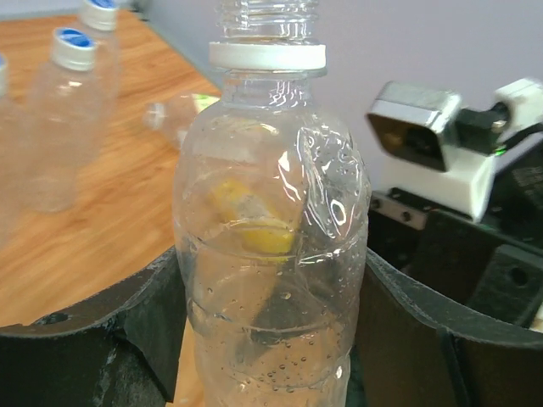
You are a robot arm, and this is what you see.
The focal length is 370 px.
In terms of distance to the camera, which is greater: the surface at (206,78) or the surface at (261,125)?

The surface at (206,78).

Find which of the surface at (208,356) and the surface at (423,37) lies farther from the camera.

The surface at (423,37).

How much distance separates the camera from the surface at (464,134) in centimeters?

17.4 centimeters.

